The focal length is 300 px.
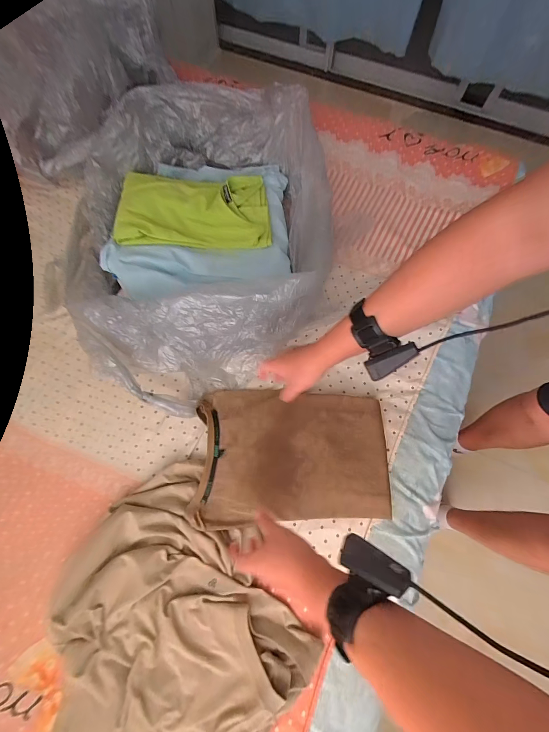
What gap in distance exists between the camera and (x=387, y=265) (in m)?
0.728

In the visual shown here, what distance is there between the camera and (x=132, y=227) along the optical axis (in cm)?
61.3

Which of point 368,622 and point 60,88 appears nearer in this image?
point 368,622

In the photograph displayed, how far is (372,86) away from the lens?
129.8 cm

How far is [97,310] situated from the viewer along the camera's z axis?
54.3cm

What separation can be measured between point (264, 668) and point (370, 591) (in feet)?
1.089

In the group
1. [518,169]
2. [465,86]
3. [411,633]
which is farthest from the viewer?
[465,86]

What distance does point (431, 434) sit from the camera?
60.8cm

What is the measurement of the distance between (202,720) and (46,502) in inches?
17.96

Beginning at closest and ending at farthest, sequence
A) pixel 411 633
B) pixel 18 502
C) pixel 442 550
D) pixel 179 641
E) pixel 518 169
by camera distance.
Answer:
pixel 411 633
pixel 179 641
pixel 18 502
pixel 518 169
pixel 442 550

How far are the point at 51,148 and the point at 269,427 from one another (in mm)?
835

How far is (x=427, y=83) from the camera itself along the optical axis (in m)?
1.252

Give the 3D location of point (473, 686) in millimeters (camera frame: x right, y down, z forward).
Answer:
(147, 237, 219)

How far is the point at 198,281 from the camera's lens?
0.628 metres

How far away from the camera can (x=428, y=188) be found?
766mm

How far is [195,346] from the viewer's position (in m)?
0.577

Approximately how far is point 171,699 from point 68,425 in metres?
0.512

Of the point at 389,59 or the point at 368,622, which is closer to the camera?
the point at 368,622

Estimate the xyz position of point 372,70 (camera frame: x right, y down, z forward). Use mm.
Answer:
(406, -1225, 1229)

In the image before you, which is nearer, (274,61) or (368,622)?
(368,622)

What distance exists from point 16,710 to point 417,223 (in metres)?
1.246

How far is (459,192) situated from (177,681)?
1.182 metres

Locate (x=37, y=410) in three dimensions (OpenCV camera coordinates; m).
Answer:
(-0.495, 0.093, 0.617)
